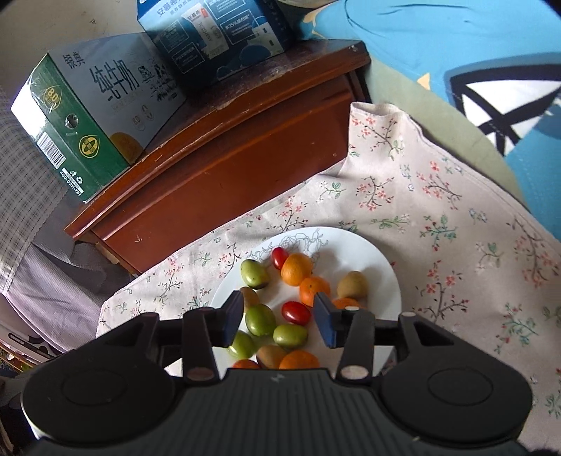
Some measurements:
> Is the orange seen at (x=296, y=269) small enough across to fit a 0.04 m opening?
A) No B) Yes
B
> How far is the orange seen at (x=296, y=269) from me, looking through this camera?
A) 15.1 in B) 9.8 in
B
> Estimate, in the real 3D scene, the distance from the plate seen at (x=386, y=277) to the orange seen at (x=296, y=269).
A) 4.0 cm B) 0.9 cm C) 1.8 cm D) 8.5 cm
D
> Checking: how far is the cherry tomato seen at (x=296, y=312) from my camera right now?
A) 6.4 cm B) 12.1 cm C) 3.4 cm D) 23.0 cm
D
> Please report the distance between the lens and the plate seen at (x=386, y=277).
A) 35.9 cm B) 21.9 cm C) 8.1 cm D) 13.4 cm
B
